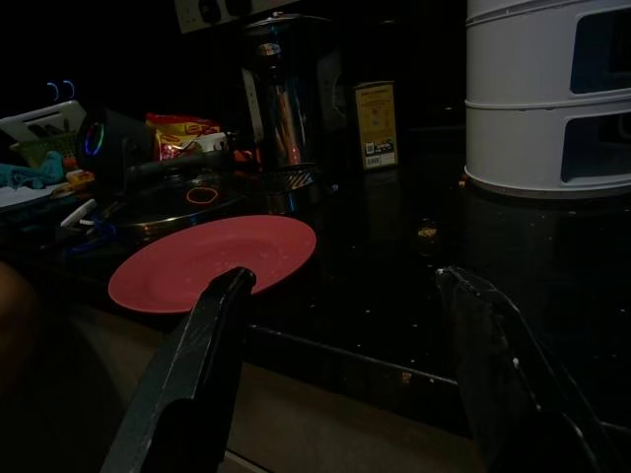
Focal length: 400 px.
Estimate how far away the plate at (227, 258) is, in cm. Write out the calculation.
Real size ~ 20.7 cm
Endpoints: (108, 291), (315, 235)
Apparent size = sqrt((315 - 108)**2 + (291 - 235)**2) = 214 px
Depth = focal length * real size / apparent size = 400 * 20.7 / 214 = 38.7 cm
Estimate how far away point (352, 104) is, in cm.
66.7
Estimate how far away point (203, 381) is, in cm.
6.9
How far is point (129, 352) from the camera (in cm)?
52.8
